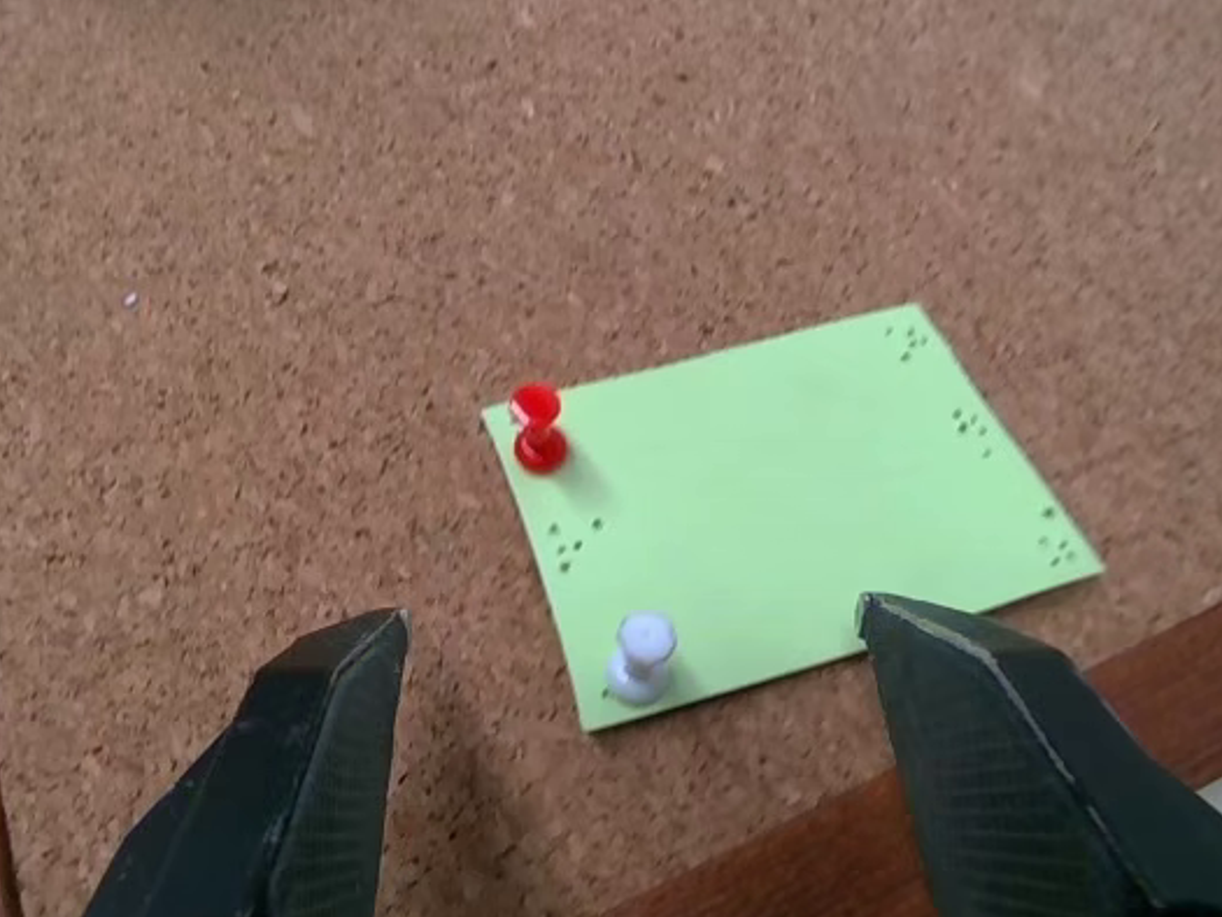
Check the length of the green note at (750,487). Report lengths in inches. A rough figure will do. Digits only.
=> 3
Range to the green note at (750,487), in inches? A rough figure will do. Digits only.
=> 5
